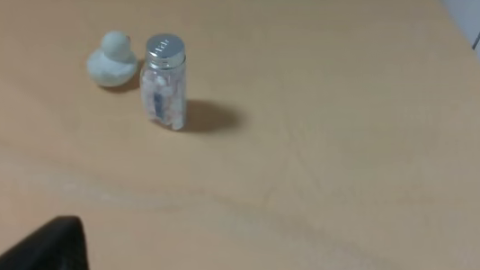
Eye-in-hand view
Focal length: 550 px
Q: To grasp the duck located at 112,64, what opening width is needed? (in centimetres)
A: 4.1
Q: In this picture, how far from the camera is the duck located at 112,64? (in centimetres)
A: 50.7
